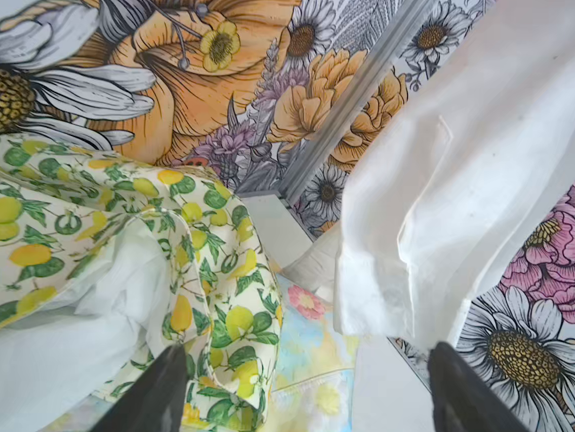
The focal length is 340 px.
**Which is at a greater distance from the camera, the spot at x=569, y=337 or the spot at x=69, y=254?**
the spot at x=569, y=337

**I wonder if the spot at x=471, y=426 is further away from the camera than the spot at x=228, y=24. True or false?**
false

**What distance is the spot at x=164, y=81 from the camera at?**
413 millimetres

**How far is the spot at x=65, y=275 from me, looking through this camera?**
253 millimetres

**What depth would a depth sensor at the camera report for the spot at x=368, y=195?**
214 millimetres

